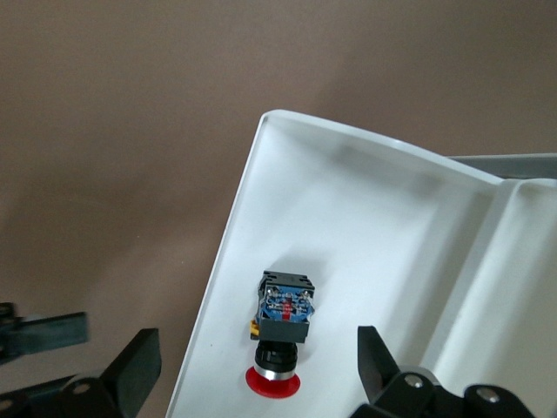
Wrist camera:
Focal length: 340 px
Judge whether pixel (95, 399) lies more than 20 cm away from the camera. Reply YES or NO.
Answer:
NO
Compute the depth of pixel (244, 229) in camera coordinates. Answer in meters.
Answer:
0.239 m
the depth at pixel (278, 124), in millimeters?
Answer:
223 mm
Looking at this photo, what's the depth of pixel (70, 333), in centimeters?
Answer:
22.8 cm
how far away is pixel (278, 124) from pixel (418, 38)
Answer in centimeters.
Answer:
25.3 cm
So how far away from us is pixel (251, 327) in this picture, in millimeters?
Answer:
236 mm
